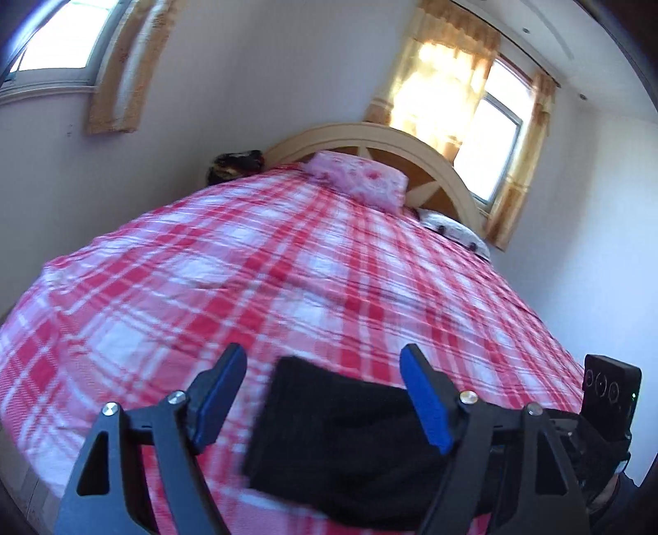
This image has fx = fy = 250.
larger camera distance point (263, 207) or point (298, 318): point (263, 207)
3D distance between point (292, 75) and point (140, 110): 117.6 centimetres
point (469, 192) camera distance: 165.3 centimetres
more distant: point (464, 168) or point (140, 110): point (464, 168)
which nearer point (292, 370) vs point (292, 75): point (292, 370)
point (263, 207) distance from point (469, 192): 174.4 centimetres
